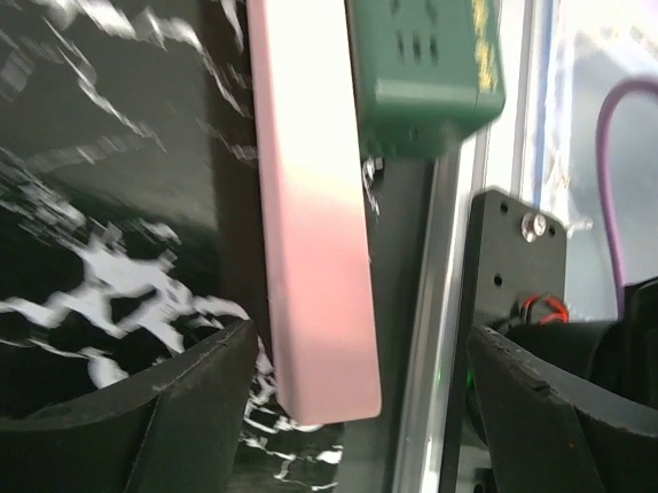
(1) From the camera's view, the pink bar is on which side of the green outlet block at pixel 429,83: right or left?
Solution: left
(2) Placing cropped thumbnails of the green outlet block at pixel 429,83 and the pink bar side by side in their original left-to-right order, which would be at the right end, the pink bar or the green outlet block at pixel 429,83?
Solution: the green outlet block
